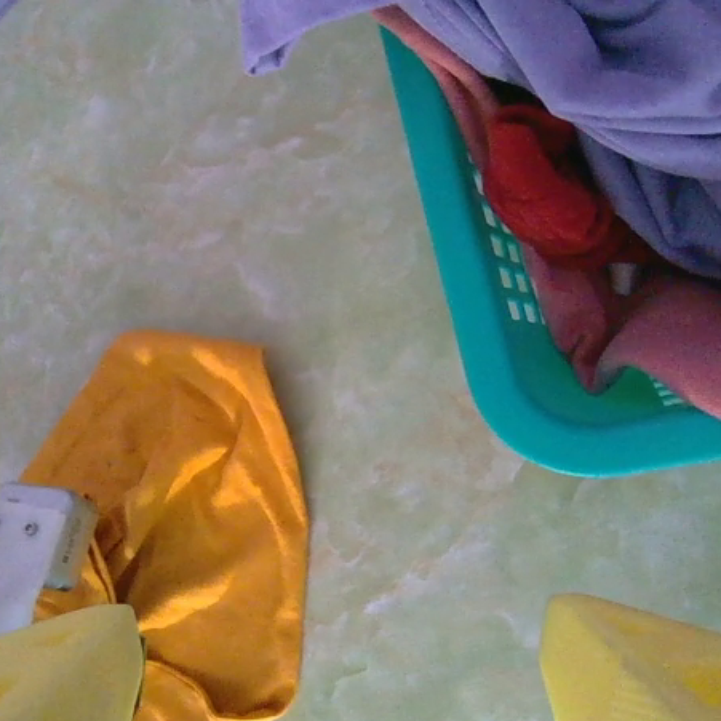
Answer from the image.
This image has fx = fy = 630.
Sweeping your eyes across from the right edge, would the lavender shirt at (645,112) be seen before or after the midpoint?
Before
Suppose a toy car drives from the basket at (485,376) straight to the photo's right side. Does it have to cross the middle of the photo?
No
